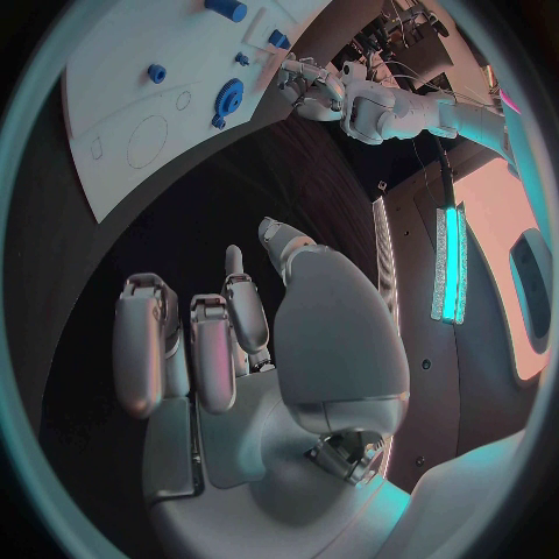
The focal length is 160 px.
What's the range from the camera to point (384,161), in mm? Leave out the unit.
2104

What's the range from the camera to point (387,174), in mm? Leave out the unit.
2222

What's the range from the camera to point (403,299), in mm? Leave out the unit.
1501

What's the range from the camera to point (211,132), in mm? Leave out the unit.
241

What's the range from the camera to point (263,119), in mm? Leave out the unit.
449

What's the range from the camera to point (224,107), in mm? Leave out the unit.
199

